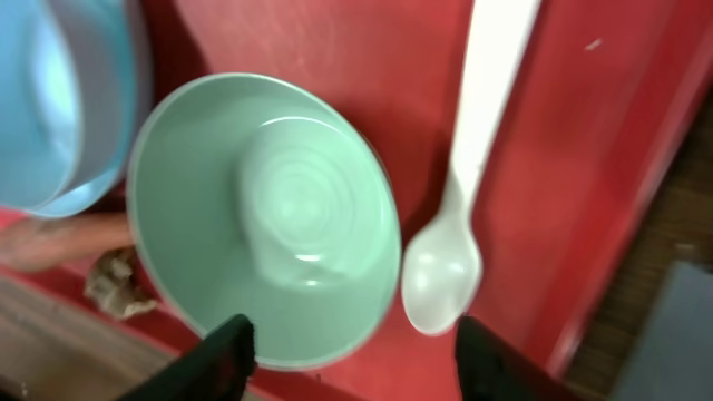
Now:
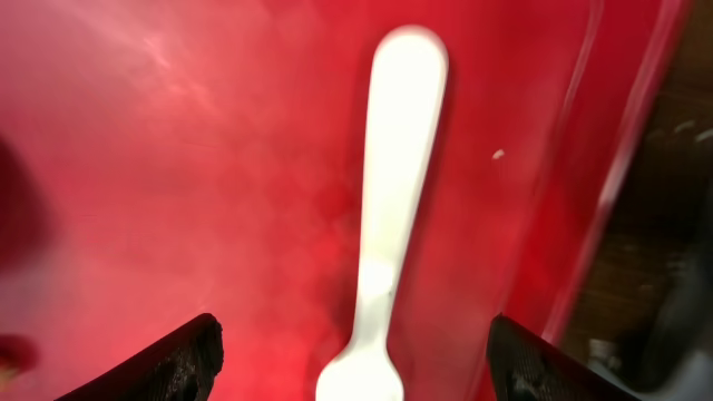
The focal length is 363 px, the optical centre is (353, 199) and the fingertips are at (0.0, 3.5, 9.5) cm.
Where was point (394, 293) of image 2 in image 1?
[483, 168]
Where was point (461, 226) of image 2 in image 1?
[550, 112]
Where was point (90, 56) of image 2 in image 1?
out of view
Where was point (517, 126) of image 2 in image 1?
[620, 14]
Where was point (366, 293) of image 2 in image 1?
[458, 163]
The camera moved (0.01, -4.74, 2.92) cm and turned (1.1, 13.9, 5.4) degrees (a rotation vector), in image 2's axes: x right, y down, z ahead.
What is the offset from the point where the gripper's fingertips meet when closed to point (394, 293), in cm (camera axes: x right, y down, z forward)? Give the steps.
Match in image 1: (483, 168)
Lens distortion: small
With the camera's turn undone = (483, 168) rotated by (-1.1, -13.9, -5.4) degrees = (387, 169)
Parallax in y = 169 − 293 = -124 px
Pixels from centre = 169 − 199 = -30 px
Depth = (focal length × move down − pixels from centre × move ahead) ÷ parallax = (363 × (-4.74) − (-30) × 2.92) ÷ (-124) = (-1720.62 − (-87.6)) ÷ (-124) = -1633.02 ÷ (-124) = 13.2 cm
Right of the camera = (x − centre x) × depth ÷ focal length = (394 − 353) × 13.2 ÷ 363 = 1.5 cm
Down from the camera = (y − centre y) × depth ÷ focal length = (293 − 199) × 13.2 ÷ 363 = 3.4 cm
From the fingertips = (right, down, depth) − fingertips = (1.5, 3.4, 13.2) − (0.0, 3.5, 9.5) = (1.5, -0.1, 3.7) cm
If I closed now, would that point be between the fingertips? no
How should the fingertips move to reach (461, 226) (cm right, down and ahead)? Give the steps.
Match in image 1: (550, 112)
Lens distortion: small
With the camera's turn undone = (550, 112) rotated by (-1.1, -13.9, -5.4) degrees = (439, 114)
Parallax in y = 114 − 226 = -112 px
Pixels from centre = 114 − 199 = -85 px
Depth = (focal length × move down − pixels from centre × move ahead) ÷ parallax = (363 × (-4.74) − (-85) × 2.92) ÷ (-112) = (-1720.62 − (-248.2)) ÷ (-112) = -1472.42 ÷ (-112) = 13.1 cm
Right of the camera = (x − centre x) × depth ÷ focal length = (461 − 353) × 13.1 ÷ 363 = 3.9 cm
Down from the camera = (y − centre y) × depth ÷ focal length = (226 − 199) × 13.1 ÷ 363 = 1.0 cm
From the fingertips = (right, down, depth) − fingertips = (3.9, 1.0, 13.1) − (0.0, 3.5, 9.5) = (3.9, -2.5, 3.6) cm
If I closed now, would that point be between the fingertips? no
